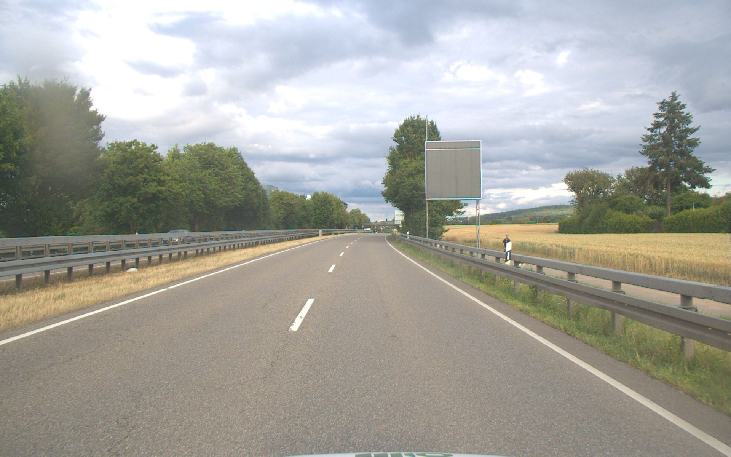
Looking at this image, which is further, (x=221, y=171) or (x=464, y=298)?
(x=221, y=171)

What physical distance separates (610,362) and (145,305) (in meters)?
8.29

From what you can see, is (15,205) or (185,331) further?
(15,205)

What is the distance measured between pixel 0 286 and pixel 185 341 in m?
9.97

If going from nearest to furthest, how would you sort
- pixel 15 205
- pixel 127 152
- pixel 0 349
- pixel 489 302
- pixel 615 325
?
pixel 0 349, pixel 615 325, pixel 489 302, pixel 15 205, pixel 127 152

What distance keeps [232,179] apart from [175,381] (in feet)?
238

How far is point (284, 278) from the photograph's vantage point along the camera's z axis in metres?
17.8

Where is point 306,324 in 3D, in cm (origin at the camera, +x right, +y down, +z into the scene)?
(-101, 147, 954)

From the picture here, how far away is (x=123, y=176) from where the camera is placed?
57.2 meters

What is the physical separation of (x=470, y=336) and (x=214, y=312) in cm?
463

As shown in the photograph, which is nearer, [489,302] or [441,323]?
[441,323]

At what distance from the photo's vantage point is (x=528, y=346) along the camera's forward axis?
8069 millimetres

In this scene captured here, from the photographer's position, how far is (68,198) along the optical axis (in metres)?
42.7

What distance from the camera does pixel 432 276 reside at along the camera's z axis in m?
19.2

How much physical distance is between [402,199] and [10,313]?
211 feet

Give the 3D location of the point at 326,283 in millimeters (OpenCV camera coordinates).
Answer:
(-1231, 1506, 16607)

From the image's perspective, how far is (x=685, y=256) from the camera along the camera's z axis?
2676 cm

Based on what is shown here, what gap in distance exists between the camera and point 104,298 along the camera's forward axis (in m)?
12.1

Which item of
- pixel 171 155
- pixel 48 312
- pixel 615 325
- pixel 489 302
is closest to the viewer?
pixel 615 325

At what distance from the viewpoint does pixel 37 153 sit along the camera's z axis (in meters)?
36.8

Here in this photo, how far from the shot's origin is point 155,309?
10.9m

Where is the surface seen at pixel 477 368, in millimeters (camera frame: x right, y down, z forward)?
(1164, 1501, 6731)

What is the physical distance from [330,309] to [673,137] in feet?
227
